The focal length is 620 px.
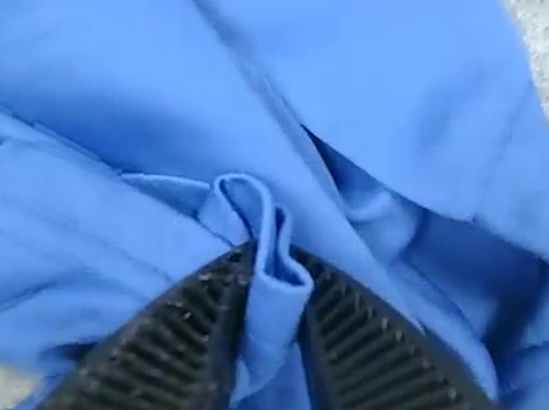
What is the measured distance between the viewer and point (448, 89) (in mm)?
144

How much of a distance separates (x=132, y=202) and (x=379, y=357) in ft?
0.197

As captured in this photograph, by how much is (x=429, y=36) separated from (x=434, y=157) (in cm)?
2.8

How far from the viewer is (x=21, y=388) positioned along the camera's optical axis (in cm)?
18.3

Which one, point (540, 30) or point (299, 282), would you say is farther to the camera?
point (540, 30)

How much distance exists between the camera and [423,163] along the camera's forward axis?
140mm

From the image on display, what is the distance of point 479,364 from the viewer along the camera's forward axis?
0.495 feet

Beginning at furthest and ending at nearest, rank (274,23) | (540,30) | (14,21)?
(540,30) > (274,23) > (14,21)

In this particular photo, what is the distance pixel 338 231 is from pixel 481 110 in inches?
1.86

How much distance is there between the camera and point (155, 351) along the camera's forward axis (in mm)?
101

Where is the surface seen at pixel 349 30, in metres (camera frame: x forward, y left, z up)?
(0.138, -0.017, 0.039)

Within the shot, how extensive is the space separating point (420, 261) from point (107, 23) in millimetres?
93

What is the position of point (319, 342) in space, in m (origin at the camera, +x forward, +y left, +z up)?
(0.105, -0.008, -0.023)

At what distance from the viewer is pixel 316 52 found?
0.453 ft

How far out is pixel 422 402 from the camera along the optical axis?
0.294 ft

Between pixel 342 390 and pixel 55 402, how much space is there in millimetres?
41

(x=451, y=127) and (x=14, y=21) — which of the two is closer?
(x=14, y=21)

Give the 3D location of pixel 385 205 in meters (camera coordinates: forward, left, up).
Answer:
(0.142, -0.026, 0.000)

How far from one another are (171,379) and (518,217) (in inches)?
3.55

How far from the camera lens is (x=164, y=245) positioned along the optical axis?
0.130 meters

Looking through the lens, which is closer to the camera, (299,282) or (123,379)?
(123,379)

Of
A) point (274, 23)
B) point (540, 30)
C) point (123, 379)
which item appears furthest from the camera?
point (540, 30)

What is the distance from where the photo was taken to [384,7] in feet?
0.456
